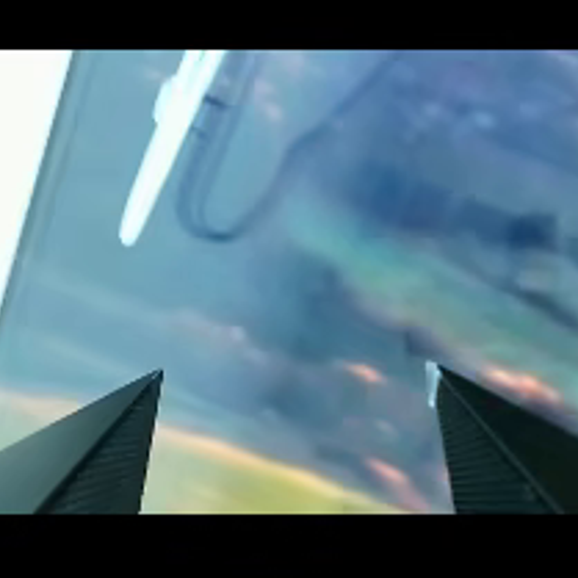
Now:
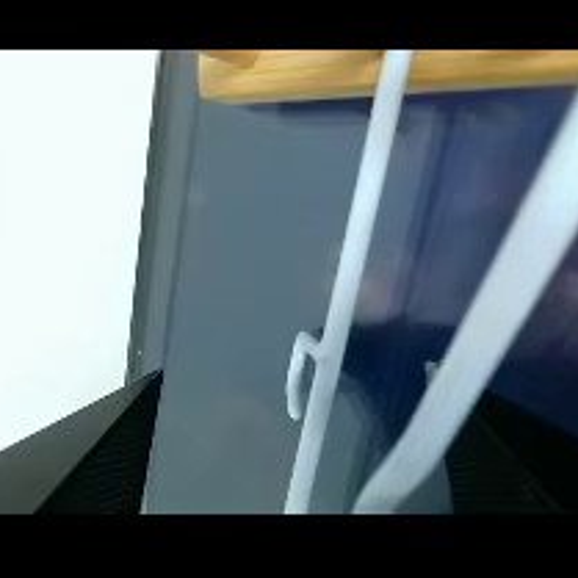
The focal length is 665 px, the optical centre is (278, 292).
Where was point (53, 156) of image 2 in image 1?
out of view
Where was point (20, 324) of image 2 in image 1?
out of view
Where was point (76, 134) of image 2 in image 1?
out of view
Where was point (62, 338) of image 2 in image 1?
[14, 90]
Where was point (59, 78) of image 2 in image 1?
out of view
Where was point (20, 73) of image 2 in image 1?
out of view
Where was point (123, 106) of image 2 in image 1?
out of view
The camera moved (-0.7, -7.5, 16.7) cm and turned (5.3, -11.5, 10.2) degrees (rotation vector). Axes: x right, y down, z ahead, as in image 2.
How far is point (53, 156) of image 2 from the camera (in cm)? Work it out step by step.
Match in image 1: out of view, so can't triangulate
Depth by eye ~ 22.4 cm
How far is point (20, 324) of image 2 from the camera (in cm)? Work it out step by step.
Match in image 1: out of view, so can't triangulate
Depth by eye ~ 24.1 cm
